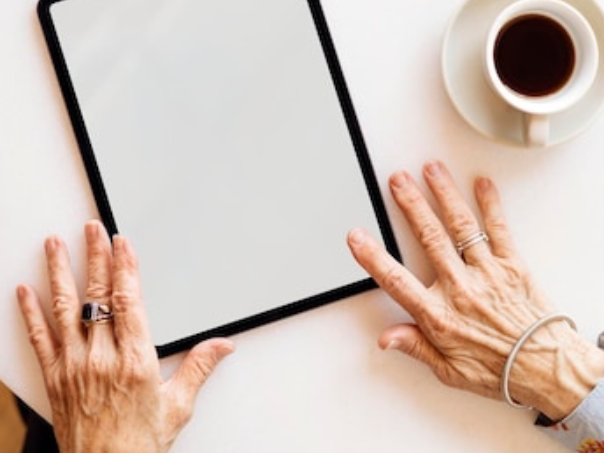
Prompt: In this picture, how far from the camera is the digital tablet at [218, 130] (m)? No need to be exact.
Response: 1.10 metres.

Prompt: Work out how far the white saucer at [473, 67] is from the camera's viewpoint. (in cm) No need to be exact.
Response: 110 centimetres.

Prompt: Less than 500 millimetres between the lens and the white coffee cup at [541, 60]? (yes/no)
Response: No.

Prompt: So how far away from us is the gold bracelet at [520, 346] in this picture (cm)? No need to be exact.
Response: 110 centimetres.

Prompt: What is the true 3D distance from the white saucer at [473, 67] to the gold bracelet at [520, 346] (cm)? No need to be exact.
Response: 18 centimetres.

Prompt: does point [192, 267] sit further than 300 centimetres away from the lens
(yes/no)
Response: No.

